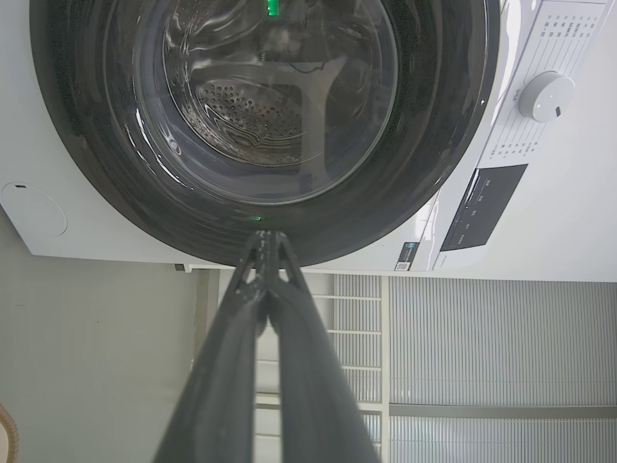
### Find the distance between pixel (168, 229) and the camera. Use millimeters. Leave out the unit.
445

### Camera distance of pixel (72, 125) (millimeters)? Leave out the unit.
357

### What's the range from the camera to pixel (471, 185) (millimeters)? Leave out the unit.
497

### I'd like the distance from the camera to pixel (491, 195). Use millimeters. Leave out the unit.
523

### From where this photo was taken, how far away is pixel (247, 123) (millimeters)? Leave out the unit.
456

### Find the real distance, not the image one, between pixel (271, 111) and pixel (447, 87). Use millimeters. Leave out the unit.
225

